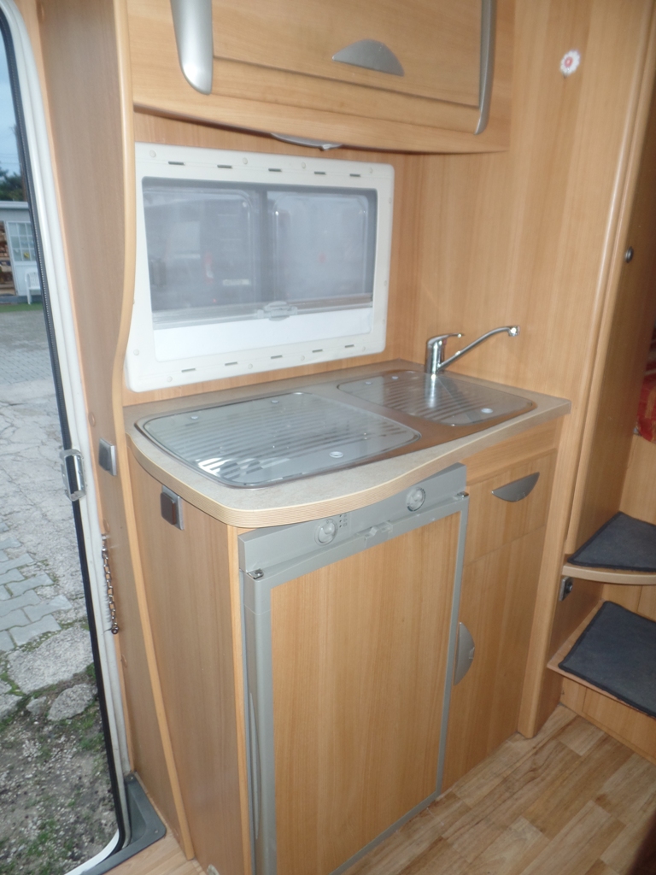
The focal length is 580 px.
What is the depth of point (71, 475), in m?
1.143
